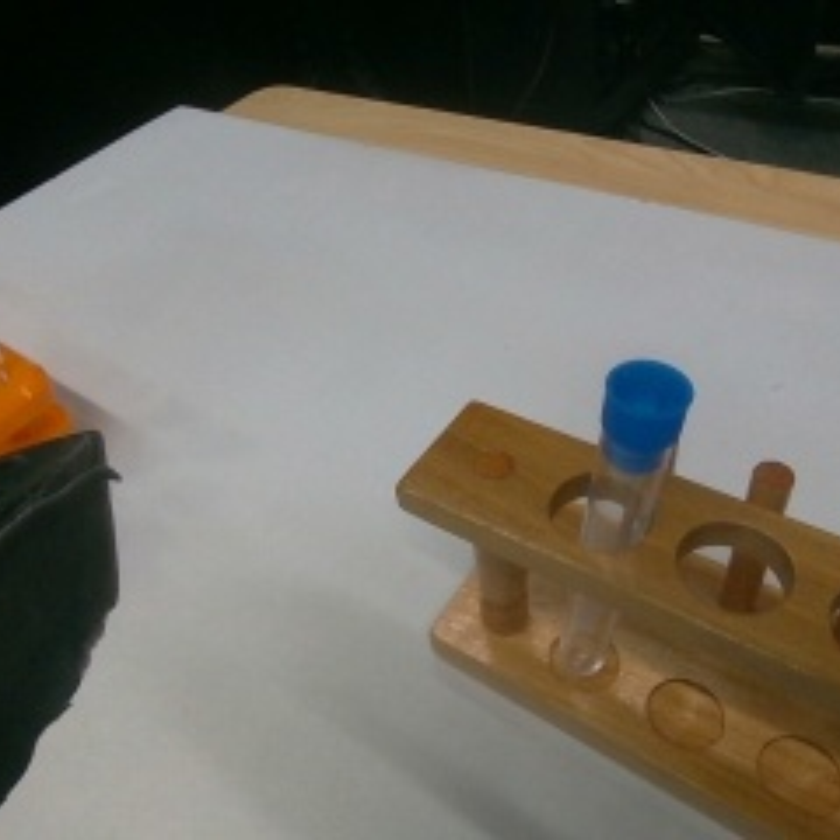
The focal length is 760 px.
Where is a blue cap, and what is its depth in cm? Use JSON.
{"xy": [649, 393], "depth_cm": 14.4}
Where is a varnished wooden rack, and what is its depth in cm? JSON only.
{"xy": [747, 705], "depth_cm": 20.3}
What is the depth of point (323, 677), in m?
0.245
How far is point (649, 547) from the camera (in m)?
0.161
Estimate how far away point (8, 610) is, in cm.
6.6
